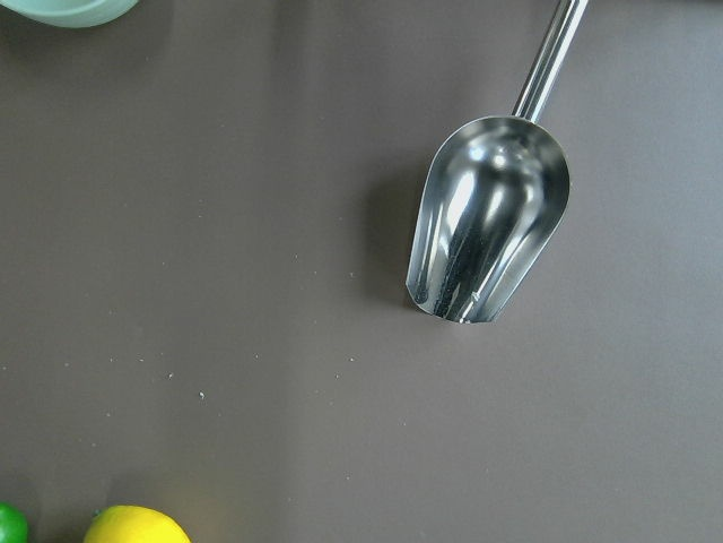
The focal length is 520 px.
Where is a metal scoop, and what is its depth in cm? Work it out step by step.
Pixel: (498, 180)
Edge pixels: (444, 143), (567, 171)
Size in pixels = √((567 − 444)² + (171 − 143)²) = 126 px
Actual size ≈ 8.4 cm
Depth = focal length × actual size / size in pixels = 520 × 8.4 / 126 = 34.7 cm
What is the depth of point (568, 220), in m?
0.39
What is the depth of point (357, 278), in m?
0.39
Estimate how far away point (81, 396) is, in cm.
38.5
